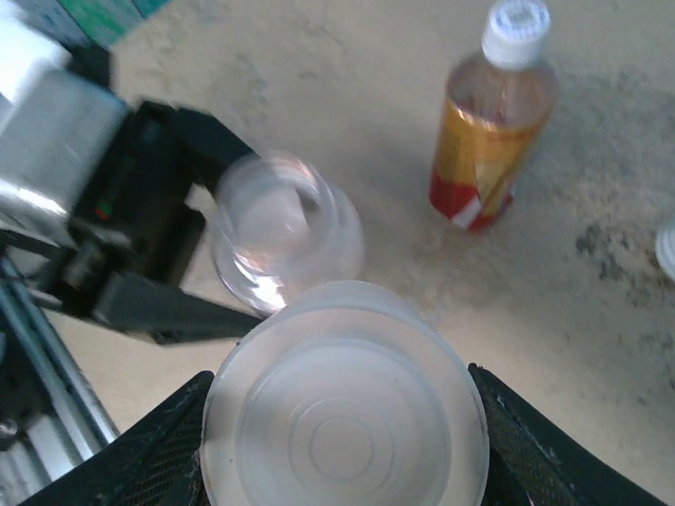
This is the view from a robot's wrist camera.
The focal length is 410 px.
- Hey, which is nearer the camera, the pale grey cap at (343, 405) or the surface at (630, 357)?
- The pale grey cap at (343, 405).
- closer to camera: the tiny white cap at (516, 25) or the surface at (367, 396)?
- The surface at (367, 396).
- Camera distance of the surface at (103, 259)? A rough figure will do. Spell it out.
- Seven inches.
- How far does the camera sit from the surface at (169, 190)? A rough figure will do. Spell it out.
- Seven inches.
- the depth at the surface at (217, 45)? A rough figure will do. Spell it out.
- Twenty inches.
- How far is the surface at (401, 253) from where the picture was taken? A rough figure will do. Spell it out.
- Fourteen inches.
- camera to the surface at (210, 396) distance pls
A rough figure will do. Spell it out.
- Three inches.
- I'm wondering how far the surface at (367, 396) is from the tiny white cap at (516, 25). A rough figure will do. Spell it out.
- Eight inches.
